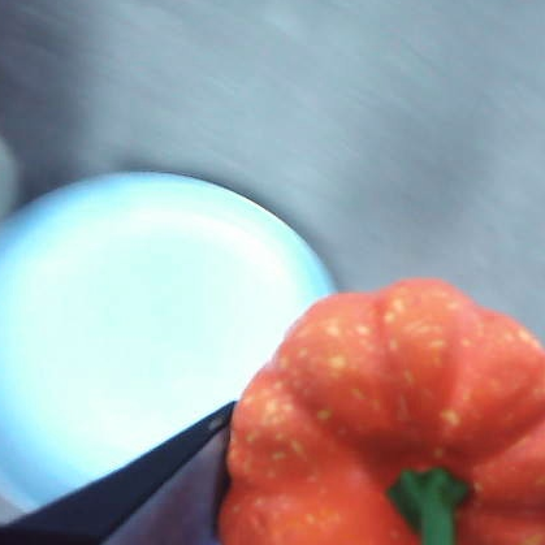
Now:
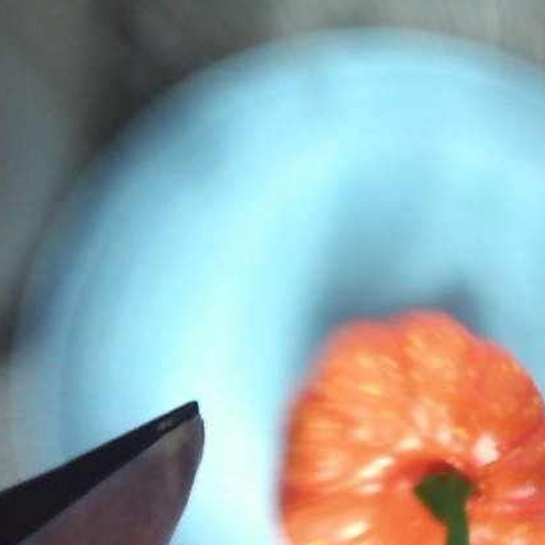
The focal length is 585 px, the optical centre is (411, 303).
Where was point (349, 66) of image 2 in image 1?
[135, 188]
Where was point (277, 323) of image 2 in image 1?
[102, 326]
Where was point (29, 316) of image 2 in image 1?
out of view
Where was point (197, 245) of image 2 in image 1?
[49, 286]
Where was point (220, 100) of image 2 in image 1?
[62, 208]
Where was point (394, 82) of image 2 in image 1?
[162, 194]
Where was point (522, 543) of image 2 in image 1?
moved
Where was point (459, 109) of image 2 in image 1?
[200, 206]
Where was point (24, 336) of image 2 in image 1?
out of view
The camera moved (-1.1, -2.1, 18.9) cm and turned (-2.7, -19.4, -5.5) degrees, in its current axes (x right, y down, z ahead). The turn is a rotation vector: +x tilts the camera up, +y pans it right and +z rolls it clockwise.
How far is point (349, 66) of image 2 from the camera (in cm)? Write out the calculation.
Same point in image 1: (135, 188)
Lens distortion: small
Corrected for the turn = (135, 188) rotated by (2.7, 19.4, 5.5) degrees = (361, 156)
Disparity in y = 156 - 66 = 90 px
Pixels from centre = 156 - 303 = -147 px
Depth = (focal length * move down - pixels from centre * move ahead) / disparity = (585 * (-2.1) - (-147) * 18.9) / 90 = (-1228.5 - (-2778.3)) / 90 = 1549.8 / 90 = 17.2 cm
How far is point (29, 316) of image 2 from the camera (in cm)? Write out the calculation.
Same point in image 1: out of view, so can't triangulate
Estimated depth ~ 17.2 cm
